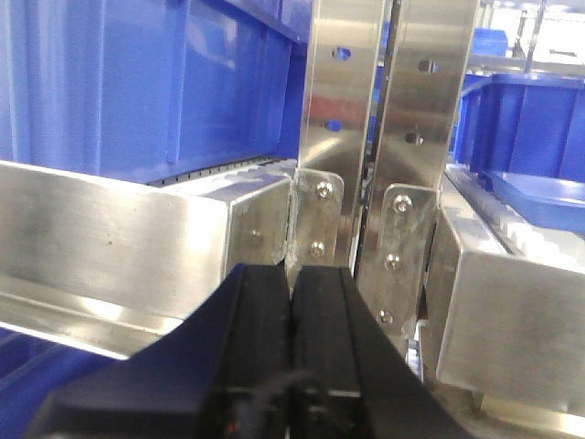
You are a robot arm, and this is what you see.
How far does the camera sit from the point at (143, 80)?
13.5 inches.

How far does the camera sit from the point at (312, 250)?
14.5 inches.

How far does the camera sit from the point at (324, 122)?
13.3 inches.

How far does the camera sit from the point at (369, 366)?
2.9 inches.

